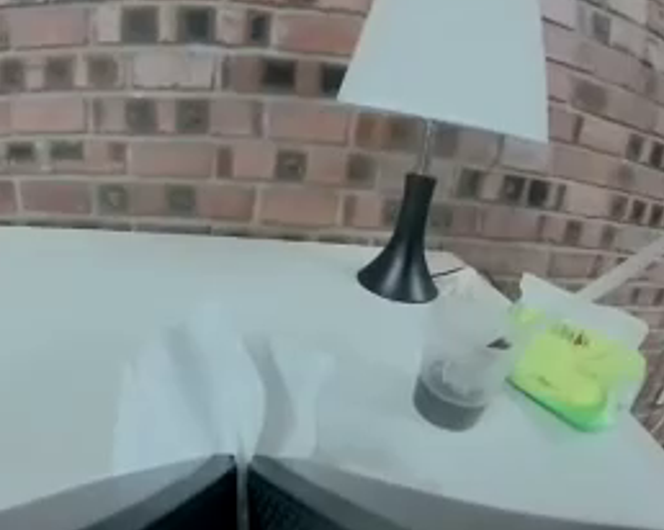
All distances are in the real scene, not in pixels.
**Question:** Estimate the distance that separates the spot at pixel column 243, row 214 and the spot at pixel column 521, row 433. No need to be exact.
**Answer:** Approximately 0.43 m.

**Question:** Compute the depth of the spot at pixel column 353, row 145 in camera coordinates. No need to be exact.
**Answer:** Approximately 0.54 m.

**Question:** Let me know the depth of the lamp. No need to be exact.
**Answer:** Approximately 0.30 m.

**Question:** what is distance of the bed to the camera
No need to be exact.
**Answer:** Can't see any bed.

